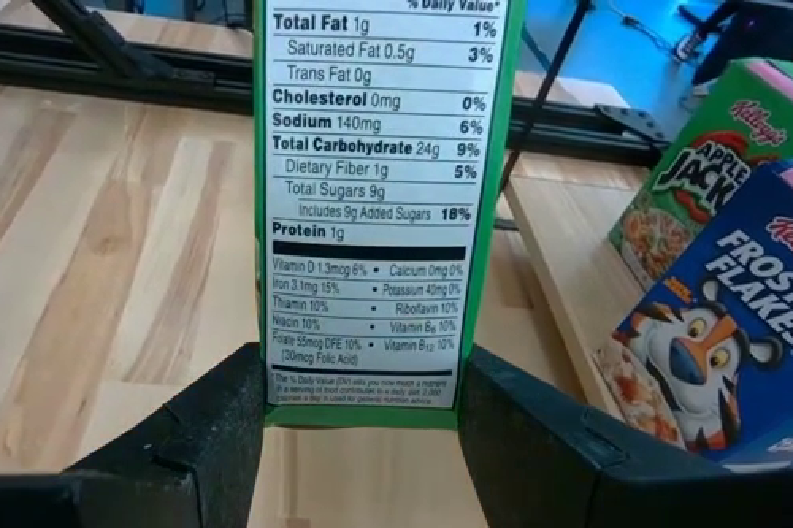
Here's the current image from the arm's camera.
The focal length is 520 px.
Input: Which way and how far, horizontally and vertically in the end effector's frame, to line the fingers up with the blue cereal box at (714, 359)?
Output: Right by 14.1 centimeters, then down by 4.2 centimeters.
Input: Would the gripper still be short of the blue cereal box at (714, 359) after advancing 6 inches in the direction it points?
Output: No.
